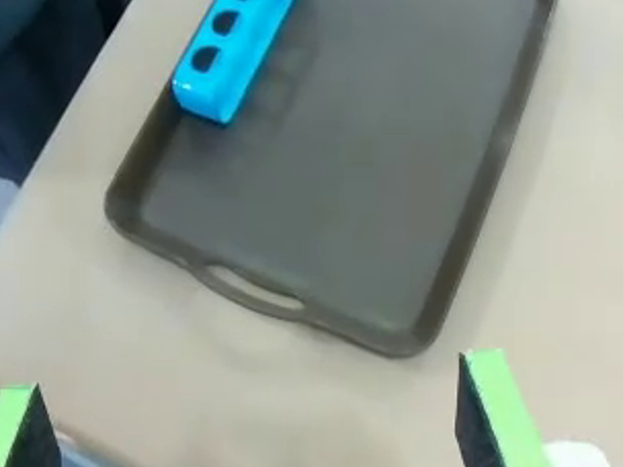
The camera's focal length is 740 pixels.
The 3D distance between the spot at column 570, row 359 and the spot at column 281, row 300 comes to 23.7 cm.
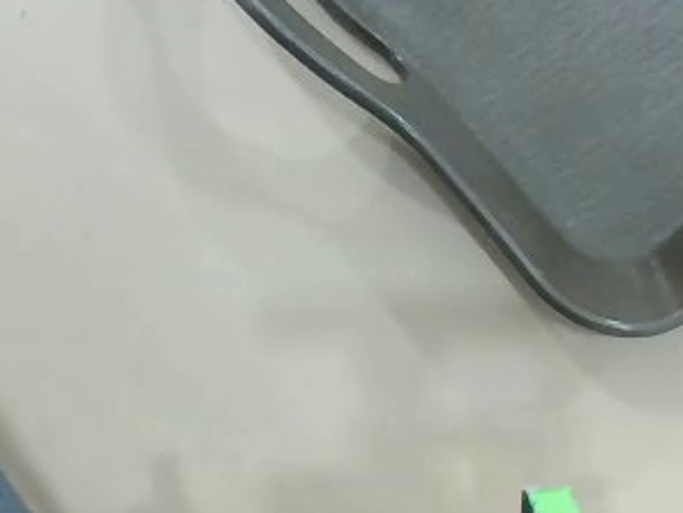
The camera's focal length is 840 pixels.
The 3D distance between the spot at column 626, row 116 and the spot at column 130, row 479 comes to 18.9 cm.
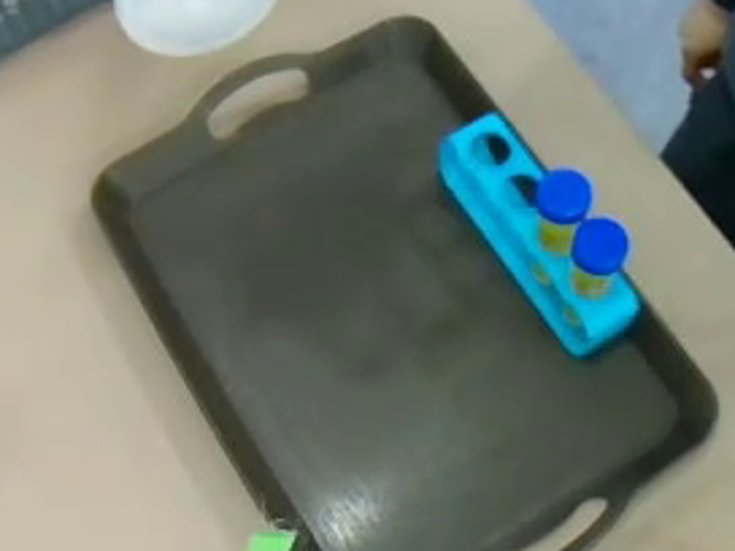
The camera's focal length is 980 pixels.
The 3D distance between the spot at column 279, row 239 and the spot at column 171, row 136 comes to 11.3 cm.
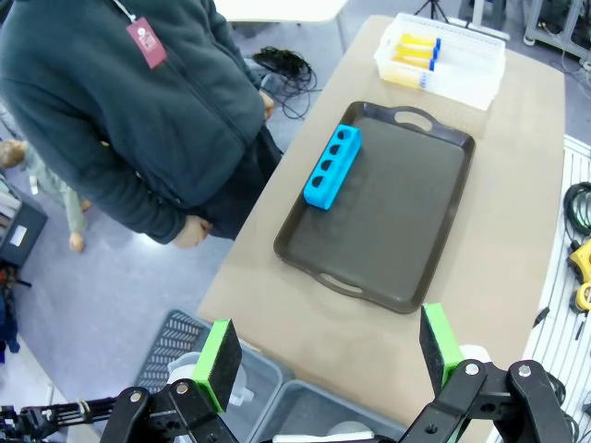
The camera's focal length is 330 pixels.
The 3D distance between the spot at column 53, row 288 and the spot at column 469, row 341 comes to 247.3 cm.
